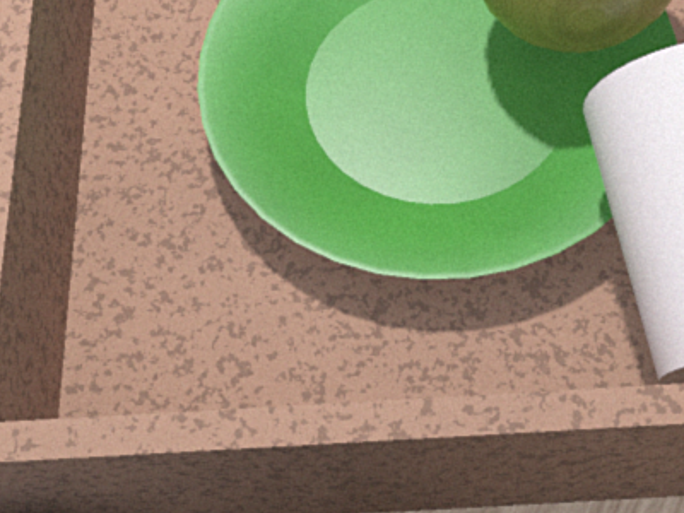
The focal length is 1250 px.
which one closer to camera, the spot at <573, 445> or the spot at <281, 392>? The spot at <573, 445>
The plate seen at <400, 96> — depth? Approx. 0.505 m
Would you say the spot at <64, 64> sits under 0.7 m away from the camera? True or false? True
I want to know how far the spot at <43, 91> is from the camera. Approx. 0.461 m
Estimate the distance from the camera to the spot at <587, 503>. Approx. 0.429 m
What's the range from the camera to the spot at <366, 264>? Approx. 0.452 m
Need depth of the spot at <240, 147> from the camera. Approx. 0.483 m
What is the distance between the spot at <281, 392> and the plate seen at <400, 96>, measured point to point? Approx. 0.133 m
